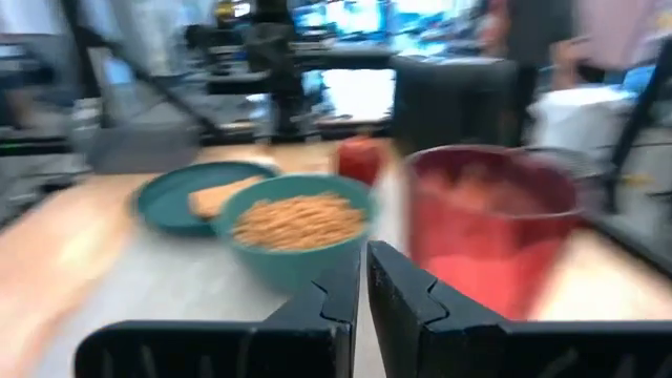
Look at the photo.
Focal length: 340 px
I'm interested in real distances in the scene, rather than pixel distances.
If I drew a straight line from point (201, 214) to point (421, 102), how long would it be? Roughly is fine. About 36 cm
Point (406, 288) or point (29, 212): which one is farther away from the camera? Point (29, 212)
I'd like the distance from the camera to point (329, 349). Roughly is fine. About 4 cm
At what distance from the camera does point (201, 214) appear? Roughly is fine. About 43 cm
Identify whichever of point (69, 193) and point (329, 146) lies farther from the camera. Point (329, 146)
